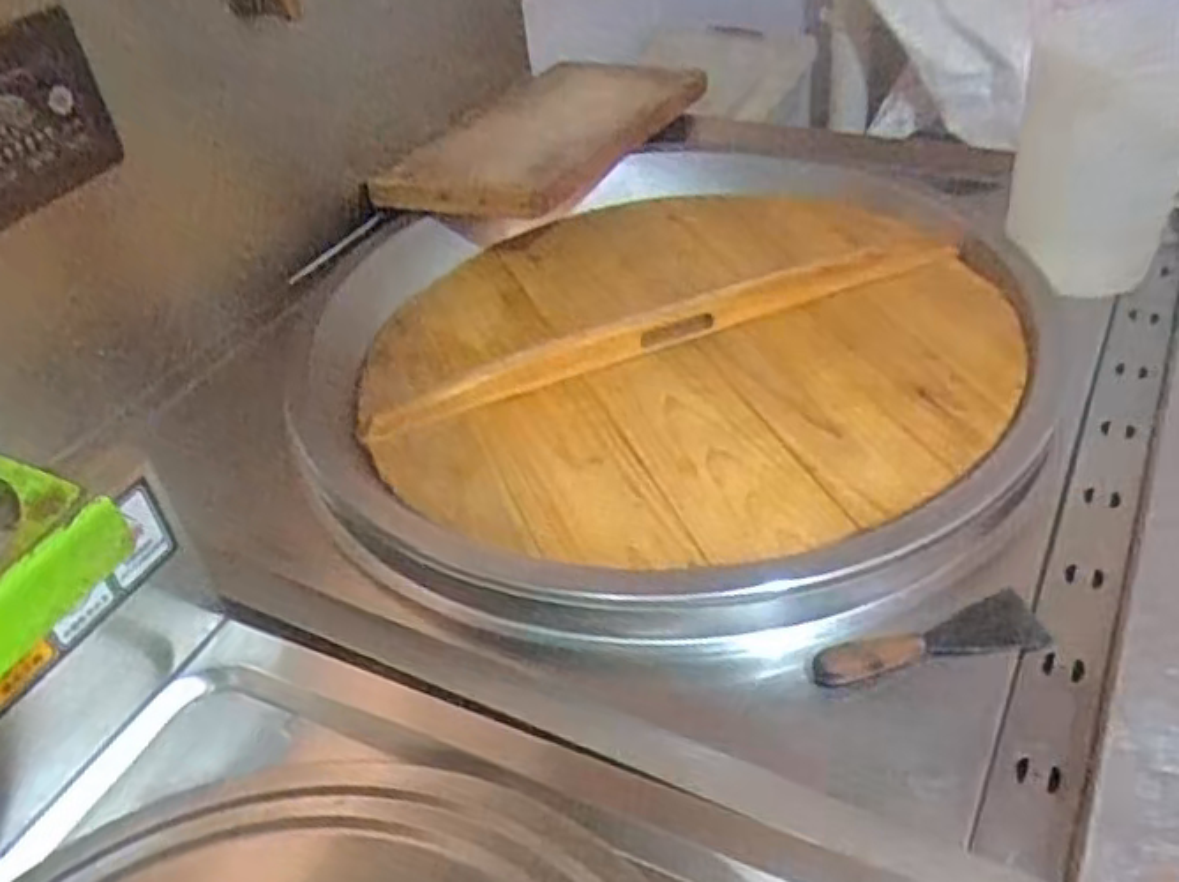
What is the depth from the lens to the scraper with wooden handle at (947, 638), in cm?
77.8
